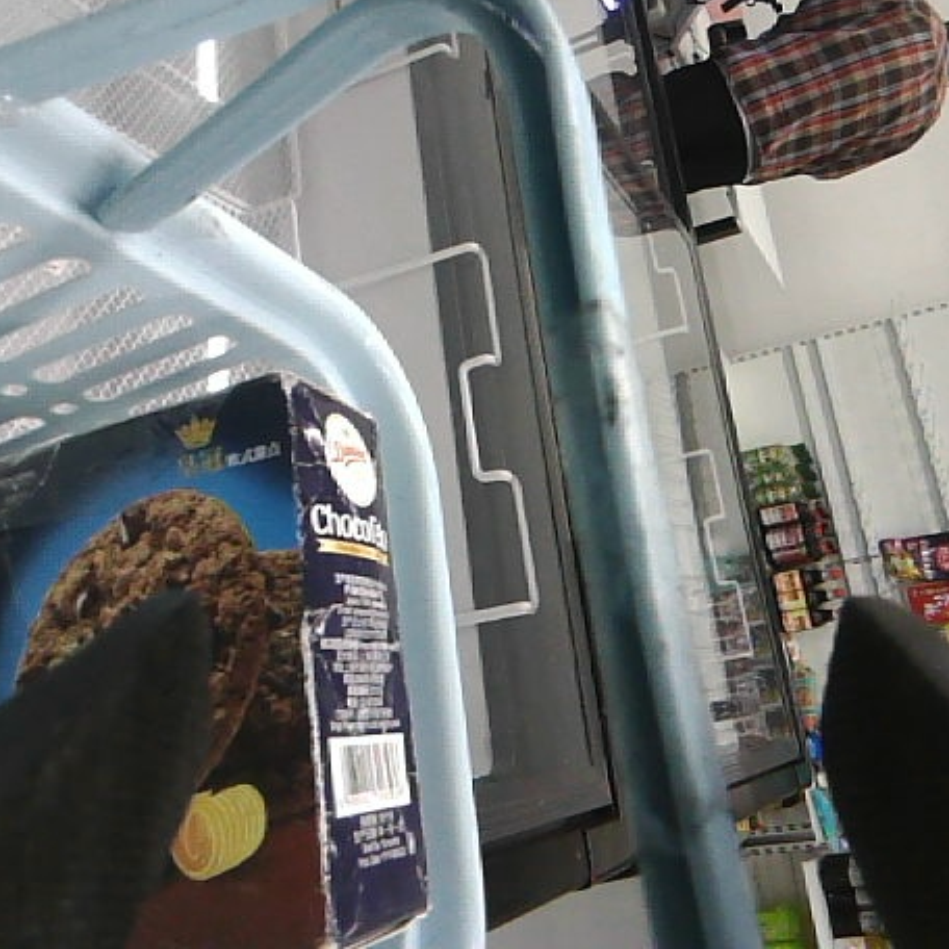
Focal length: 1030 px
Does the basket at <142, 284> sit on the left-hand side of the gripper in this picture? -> Yes.
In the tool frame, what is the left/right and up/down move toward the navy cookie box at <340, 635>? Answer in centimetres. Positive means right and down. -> [-4.0, 5.6]
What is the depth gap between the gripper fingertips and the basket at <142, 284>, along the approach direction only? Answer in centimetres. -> 12.7
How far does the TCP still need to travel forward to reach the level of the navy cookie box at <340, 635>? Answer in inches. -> 3.5
